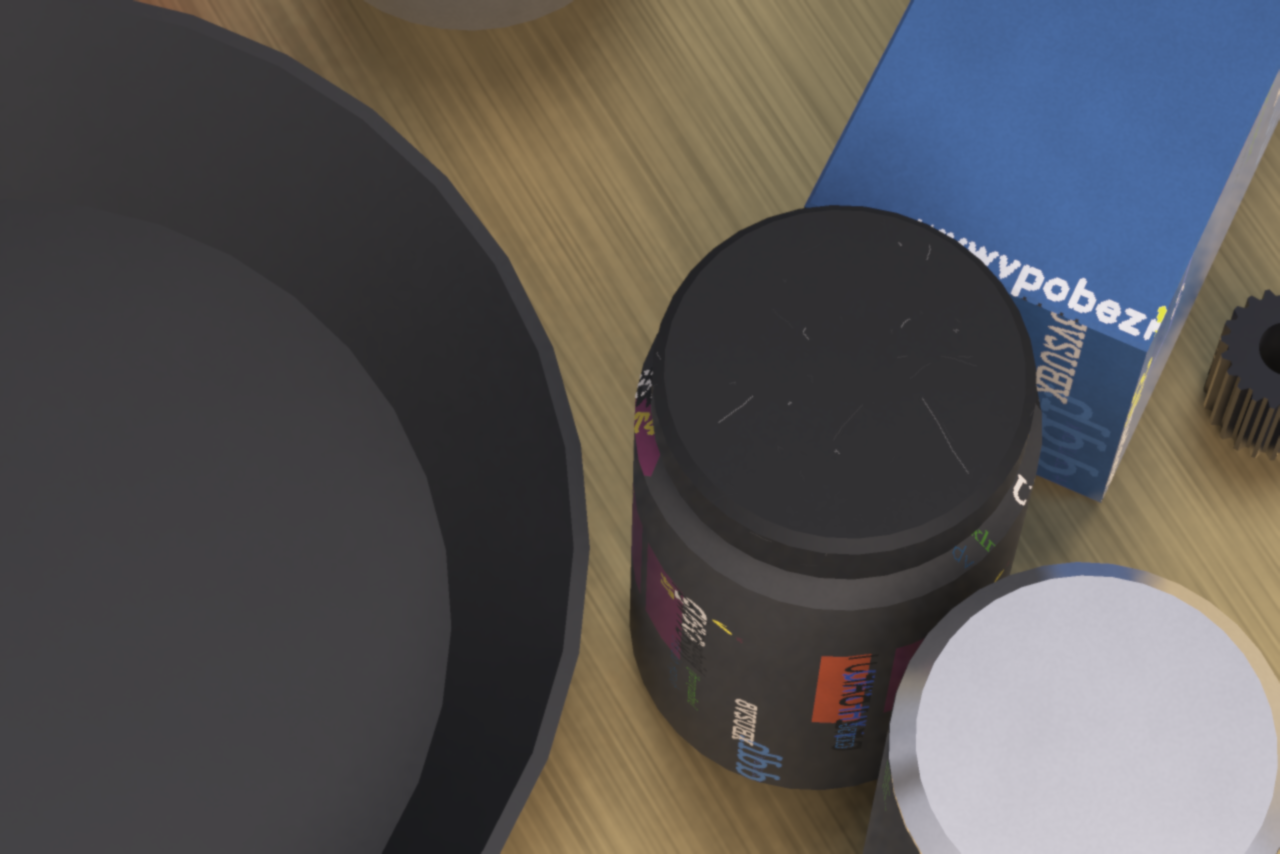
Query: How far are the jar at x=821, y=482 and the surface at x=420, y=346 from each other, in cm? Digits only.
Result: 14.3
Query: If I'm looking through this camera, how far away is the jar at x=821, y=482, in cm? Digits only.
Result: 63.9
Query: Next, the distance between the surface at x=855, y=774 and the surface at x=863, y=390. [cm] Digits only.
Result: 11.1
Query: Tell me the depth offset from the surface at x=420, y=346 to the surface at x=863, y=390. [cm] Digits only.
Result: -11.4
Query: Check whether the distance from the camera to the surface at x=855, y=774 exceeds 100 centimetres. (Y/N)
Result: N.
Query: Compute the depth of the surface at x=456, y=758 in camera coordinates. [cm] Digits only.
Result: 72.8
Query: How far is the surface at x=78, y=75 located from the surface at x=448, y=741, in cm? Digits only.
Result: 15.4
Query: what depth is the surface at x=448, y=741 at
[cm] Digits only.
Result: 73.5
